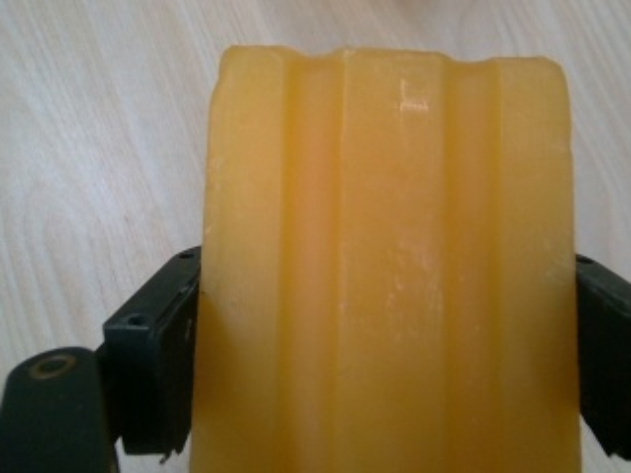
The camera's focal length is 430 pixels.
depth of point 495,156 (centimeters) ... 7.7
farther from camera (point 395,93 vs point 596,227) ... point 596,227
point 403,129 camera distance (centimeters) ... 7.6
point 257,383 depth from viewpoint (centimeters) ... 7.5
d(point 509,432, point 257,383) (centimeters) ... 4.4
point 470,239 range from camera (centimeters) ... 7.5
point 509,432 range from camera (centimeters) ... 7.2
line length point 403,129 to point 395,93 (centimeters) ... 0.7
